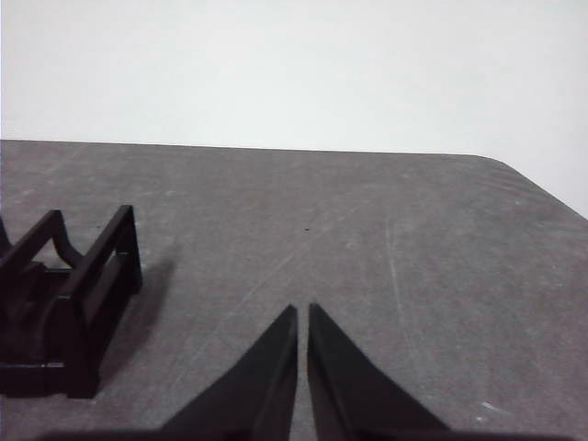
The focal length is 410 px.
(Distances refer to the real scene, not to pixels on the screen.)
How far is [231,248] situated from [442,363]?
228 millimetres

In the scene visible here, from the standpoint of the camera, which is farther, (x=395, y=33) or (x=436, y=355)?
(x=395, y=33)

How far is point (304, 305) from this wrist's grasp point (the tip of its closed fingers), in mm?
235

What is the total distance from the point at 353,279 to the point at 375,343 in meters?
0.083

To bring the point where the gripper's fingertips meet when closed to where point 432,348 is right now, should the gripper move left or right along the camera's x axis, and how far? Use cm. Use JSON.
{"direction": "right", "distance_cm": 9.9}

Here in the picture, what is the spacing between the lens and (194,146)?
0.719 meters

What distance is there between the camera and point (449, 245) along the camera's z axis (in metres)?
0.463

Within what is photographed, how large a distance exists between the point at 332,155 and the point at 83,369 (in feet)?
1.802

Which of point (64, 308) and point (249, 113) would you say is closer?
point (64, 308)

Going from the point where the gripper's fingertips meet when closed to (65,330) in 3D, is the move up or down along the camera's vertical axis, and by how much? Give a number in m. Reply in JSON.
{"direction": "down", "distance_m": 0.033}

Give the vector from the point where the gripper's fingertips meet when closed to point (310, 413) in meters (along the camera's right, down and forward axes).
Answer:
(0.005, 0.092, 0.136)

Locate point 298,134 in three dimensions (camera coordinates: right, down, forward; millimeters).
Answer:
(-6, -150, 732)

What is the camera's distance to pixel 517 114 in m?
0.726

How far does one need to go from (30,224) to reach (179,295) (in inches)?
8.49

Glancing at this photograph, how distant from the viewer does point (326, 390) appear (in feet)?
0.281

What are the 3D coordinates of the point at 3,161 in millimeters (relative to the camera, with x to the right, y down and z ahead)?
(-433, -84, 603)

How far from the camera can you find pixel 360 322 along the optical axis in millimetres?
339

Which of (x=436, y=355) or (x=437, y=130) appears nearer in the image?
(x=436, y=355)

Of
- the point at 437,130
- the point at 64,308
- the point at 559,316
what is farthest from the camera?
the point at 437,130

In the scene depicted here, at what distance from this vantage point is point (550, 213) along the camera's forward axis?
56.1 cm

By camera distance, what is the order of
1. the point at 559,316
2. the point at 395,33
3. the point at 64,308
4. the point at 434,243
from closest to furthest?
the point at 64,308 < the point at 559,316 < the point at 434,243 < the point at 395,33

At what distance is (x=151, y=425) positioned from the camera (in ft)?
0.807

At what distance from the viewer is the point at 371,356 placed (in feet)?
1.006

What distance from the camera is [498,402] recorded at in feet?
0.906

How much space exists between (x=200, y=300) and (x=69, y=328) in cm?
12.5

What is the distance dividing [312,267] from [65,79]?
1.800ft

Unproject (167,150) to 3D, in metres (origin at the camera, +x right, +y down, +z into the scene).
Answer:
(-0.224, -0.116, 0.694)
